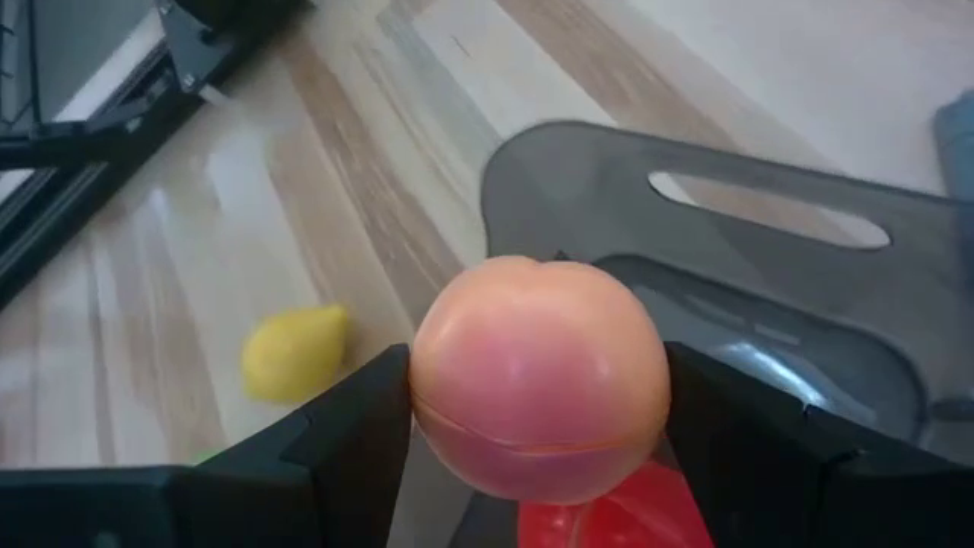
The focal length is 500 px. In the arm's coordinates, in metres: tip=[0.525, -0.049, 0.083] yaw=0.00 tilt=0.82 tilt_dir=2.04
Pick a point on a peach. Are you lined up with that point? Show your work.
Peach: pixel (541, 399)
Going straight down, the gripper lands at: (536, 359)
Error right in the picture ≈ 0.008 m
Error up in the picture ≈ -0.011 m
Picture right, in the arm's axes = (cos(yaw), sin(yaw)) = (cos(0.00), sin(0.00)) = (1.000, 0.000)
Picture up, in the arm's axes = (-sin(yaw), cos(yaw)) = (0.000, 1.000)
Move = error right × picture right + error up × picture up = 0.008 × (1.000, 0.000) + (-0.011) × (0.000, 1.000) = (0.008, -0.011) m
Goal = tip + move = (0.525, -0.049) + (0.008, -0.011) = (0.533, -0.060) m
Length of the move = √(0.008² + (-0.011)²) = 0.014 m
Lined up (within 0.02 m)? 0.014 < 0.02, so yes
